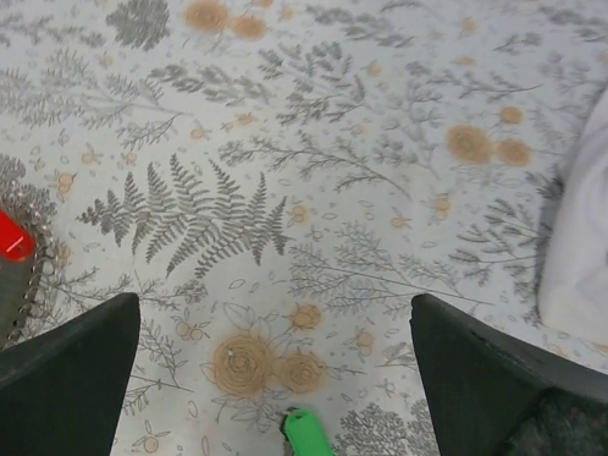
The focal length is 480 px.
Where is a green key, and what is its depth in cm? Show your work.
Position in the image: (303, 430)
Opposite edges: (294, 453), (326, 438)
Size in pixels = √((326 − 294)² + (453 − 438)²) = 35 px
Actual size ≈ 2.3 cm
Distance = focal length × actual size / size in pixels = 480 × 2.3 / 35 = 31.5 cm
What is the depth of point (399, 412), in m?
0.323
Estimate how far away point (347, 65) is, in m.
0.426
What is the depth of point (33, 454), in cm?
8.5
